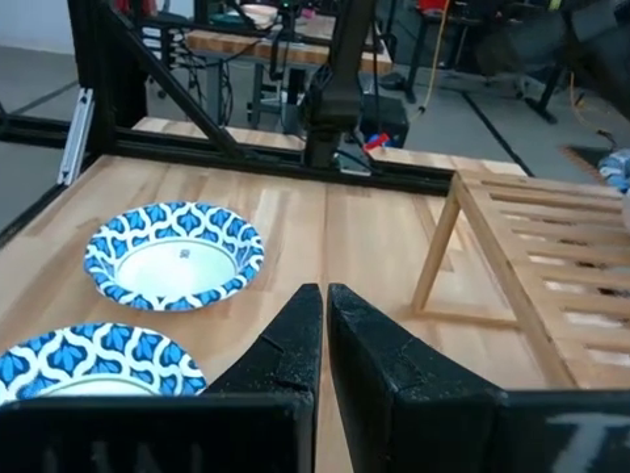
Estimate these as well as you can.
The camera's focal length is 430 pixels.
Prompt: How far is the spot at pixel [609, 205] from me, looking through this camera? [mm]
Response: 364

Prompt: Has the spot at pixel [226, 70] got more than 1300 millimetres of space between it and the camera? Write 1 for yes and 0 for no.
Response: 1

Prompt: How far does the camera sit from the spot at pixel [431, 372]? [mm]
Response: 63

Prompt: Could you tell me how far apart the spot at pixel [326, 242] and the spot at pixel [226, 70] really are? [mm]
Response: 1499

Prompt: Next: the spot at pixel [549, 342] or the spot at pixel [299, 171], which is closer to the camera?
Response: spot at pixel [549, 342]

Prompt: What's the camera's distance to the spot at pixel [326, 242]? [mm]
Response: 568

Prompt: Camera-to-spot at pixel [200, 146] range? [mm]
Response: 731

